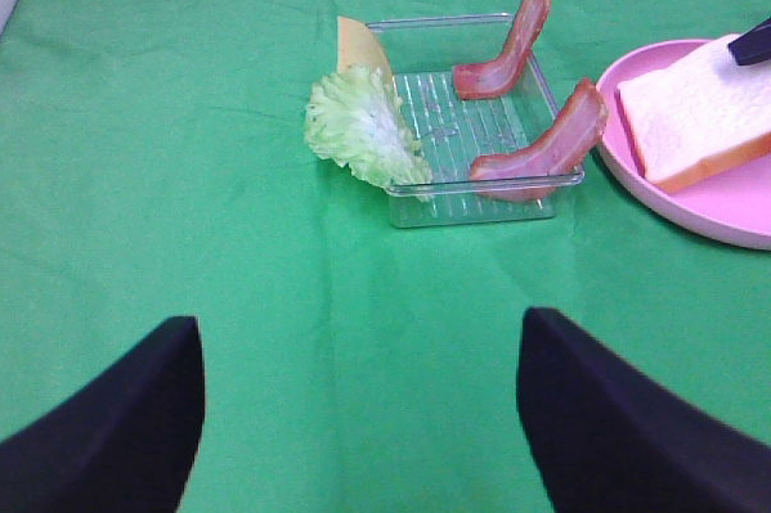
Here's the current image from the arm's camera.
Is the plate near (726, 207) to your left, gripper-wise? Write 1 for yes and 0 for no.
0
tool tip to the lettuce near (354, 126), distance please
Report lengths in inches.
12.8
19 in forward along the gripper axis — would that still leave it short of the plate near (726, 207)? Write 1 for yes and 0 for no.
0
